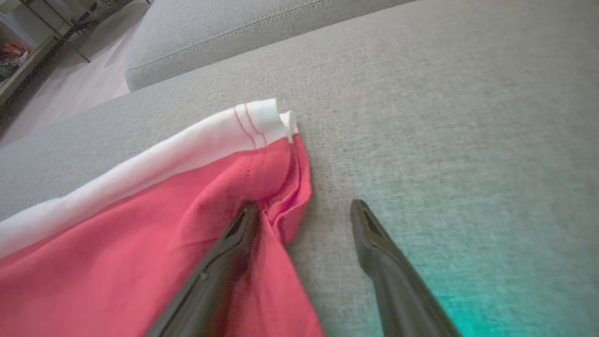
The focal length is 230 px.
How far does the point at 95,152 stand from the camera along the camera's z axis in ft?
0.738

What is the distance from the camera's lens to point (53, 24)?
64.66 inches

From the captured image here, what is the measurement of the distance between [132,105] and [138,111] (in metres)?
0.023

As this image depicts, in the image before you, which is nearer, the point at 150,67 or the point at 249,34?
the point at 249,34

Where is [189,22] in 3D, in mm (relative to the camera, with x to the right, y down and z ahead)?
(-186, -279, 380)

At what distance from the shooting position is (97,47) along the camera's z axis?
6.579 feet

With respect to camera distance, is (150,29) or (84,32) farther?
(84,32)

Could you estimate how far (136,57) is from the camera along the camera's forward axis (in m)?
0.397

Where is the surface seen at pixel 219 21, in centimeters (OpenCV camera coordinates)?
(-12.5, -25.8, 35.1)

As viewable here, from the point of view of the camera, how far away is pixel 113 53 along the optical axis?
5.638 feet

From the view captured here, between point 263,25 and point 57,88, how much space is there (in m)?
2.685

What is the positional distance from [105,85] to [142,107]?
1740 mm

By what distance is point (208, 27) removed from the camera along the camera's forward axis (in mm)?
359

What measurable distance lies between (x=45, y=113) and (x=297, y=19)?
2484 mm

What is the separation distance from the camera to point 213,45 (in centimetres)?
36.0

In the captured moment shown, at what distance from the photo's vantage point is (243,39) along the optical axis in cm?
34.7

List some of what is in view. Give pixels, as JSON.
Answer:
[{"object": "red cloth", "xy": [117, 253]}]

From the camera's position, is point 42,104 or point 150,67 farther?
point 42,104
